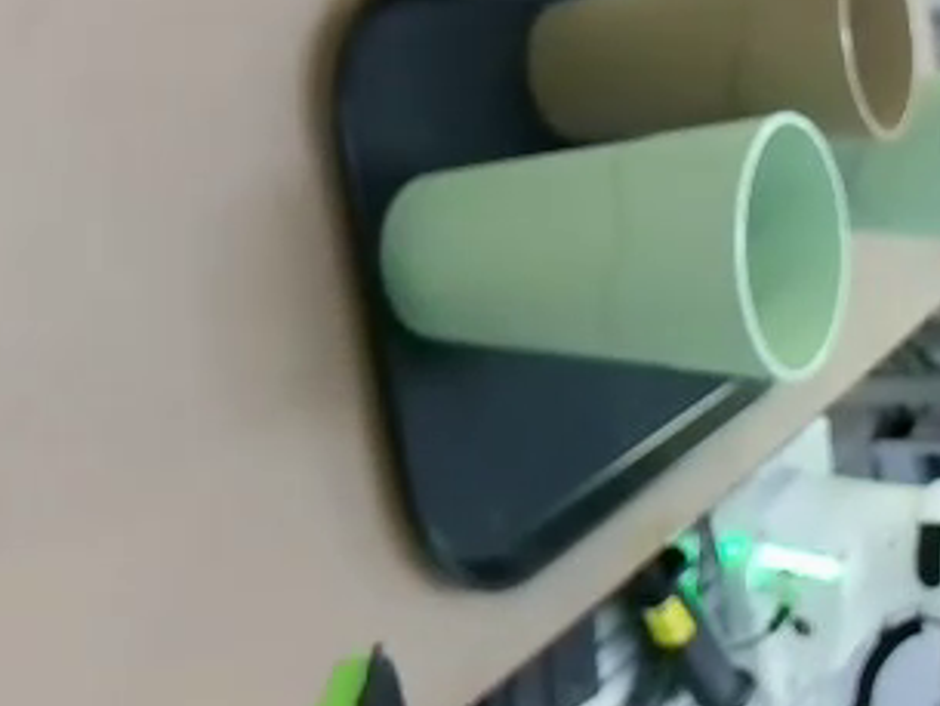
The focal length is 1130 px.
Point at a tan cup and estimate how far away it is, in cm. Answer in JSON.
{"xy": [802, 29], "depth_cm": 41.9}
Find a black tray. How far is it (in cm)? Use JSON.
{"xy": [522, 451], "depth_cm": 49.3}
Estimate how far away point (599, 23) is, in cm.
48.0
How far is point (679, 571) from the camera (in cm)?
80.4
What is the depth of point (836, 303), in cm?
39.4
